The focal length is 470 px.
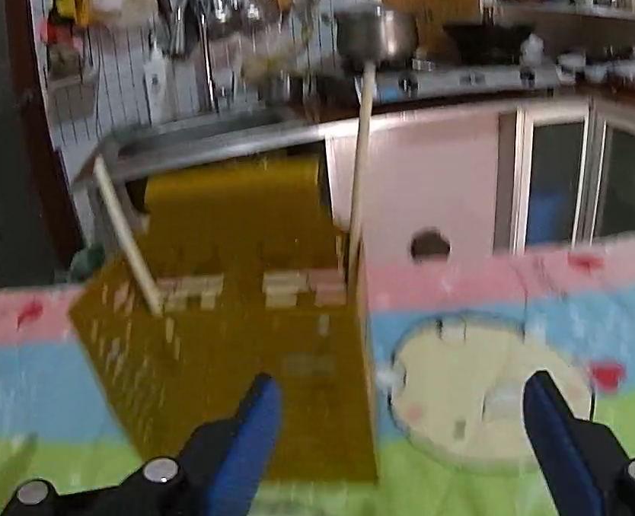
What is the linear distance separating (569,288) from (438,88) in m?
0.956

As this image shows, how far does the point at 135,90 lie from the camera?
1412 mm

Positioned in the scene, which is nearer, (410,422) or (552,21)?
(410,422)

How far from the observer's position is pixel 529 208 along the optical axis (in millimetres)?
1394

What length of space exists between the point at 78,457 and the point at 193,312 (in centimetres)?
18.3

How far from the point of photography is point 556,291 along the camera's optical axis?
0.367 m

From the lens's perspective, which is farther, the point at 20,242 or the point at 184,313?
the point at 20,242

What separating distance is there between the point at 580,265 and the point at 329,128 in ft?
2.569

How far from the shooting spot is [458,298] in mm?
377

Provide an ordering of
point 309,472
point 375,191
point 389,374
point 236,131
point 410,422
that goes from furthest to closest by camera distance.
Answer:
point 375,191 → point 236,131 → point 389,374 → point 410,422 → point 309,472

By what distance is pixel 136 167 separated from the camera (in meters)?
0.974

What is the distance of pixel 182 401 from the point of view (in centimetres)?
23.3

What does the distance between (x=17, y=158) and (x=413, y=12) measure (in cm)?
138.2

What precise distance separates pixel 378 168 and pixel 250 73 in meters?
0.587

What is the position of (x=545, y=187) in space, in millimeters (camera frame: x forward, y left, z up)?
(1379, -731, 231)

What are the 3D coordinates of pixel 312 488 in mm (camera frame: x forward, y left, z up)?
(251, 7, -134)

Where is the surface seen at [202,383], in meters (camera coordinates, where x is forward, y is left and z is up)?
(0.225, 0.059, -0.062)

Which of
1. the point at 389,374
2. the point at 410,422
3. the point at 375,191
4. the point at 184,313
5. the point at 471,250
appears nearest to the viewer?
the point at 184,313

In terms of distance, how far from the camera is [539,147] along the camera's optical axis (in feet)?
4.266

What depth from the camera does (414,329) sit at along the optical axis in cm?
35.6

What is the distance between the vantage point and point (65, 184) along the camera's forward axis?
146.0 cm

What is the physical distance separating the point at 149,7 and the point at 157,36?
0.371 feet

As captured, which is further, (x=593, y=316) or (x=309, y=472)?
(x=593, y=316)
